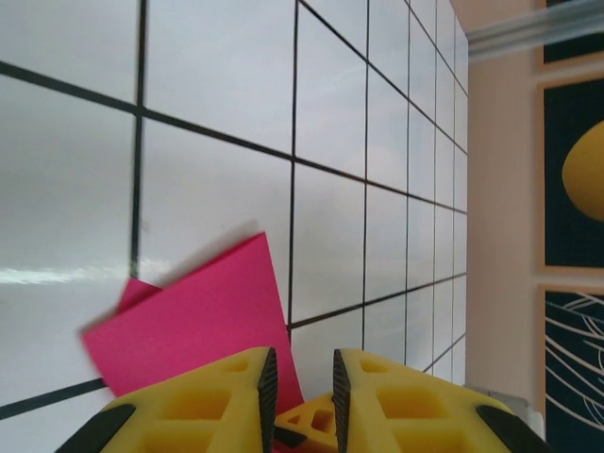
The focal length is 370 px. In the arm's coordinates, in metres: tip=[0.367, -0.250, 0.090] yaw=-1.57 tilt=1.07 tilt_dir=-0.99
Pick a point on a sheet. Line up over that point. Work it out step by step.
Sheet: at (198, 321)
Spot straight below the gripper: (127, 326)
Offset right in the image ≈ 0.033 m
Offset up in the image ≈ -0.003 m
Image right, in the arm's axes = (cos(yaw), sin(yaw)) = (cos(-1.57), sin(-1.57)) = (0.001, -1.000)
Image up, in the arm's axes = (-sin(yaw), cos(yaw)) = (1.000, 0.001)
Move = offset right * image right + offset up * image up = 0.033 * (0.001, -1.000) + (-0.003) * (1.000, 0.001) = (-0.003, -0.033) m
New position = tip + move = (0.367, -0.250) + (-0.003, -0.033) = (0.364, -0.283) m
Distance to move = sqrt((-0.003)^2 + (-0.033)^2) = 0.033 m
Already lined up (within 0.02 m)? 0.033 >= 0.02, so no
